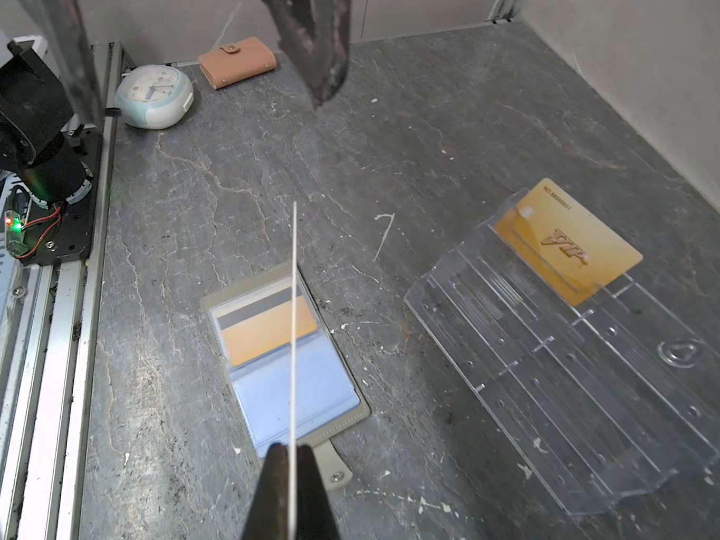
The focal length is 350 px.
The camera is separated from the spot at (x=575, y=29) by 25.0 in.
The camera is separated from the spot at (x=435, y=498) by 11.8 in.
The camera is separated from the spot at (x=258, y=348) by 12.7 in.
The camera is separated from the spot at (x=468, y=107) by 21.7 in.
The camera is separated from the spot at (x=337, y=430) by 12.0 in.
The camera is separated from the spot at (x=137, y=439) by 10.8 in.
